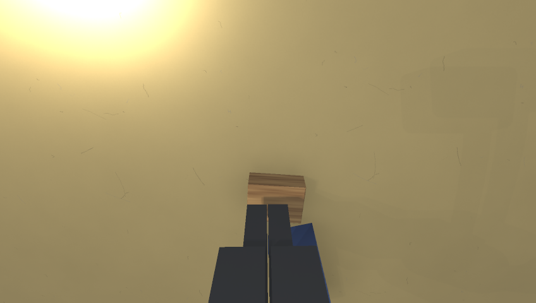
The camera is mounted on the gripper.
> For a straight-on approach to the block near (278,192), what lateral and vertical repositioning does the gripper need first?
right by 0.3 inches and up by 0.2 inches
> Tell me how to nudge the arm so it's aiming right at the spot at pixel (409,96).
right by 3.4 inches and up by 2.6 inches
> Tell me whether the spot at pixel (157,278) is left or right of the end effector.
left
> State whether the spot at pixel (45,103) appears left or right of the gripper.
left
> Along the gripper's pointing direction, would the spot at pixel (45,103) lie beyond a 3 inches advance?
nope
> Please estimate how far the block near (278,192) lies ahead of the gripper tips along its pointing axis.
about 0.5 inches
